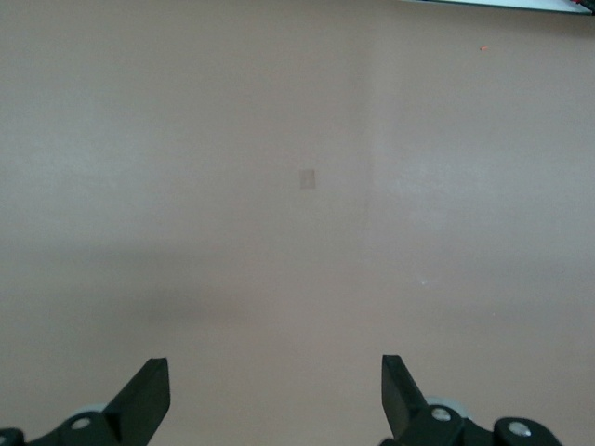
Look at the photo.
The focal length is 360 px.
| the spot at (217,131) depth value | 22 in |
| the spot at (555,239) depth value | 23 in |
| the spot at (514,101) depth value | 22 in |
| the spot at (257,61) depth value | 21 in |
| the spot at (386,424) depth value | 23 in |
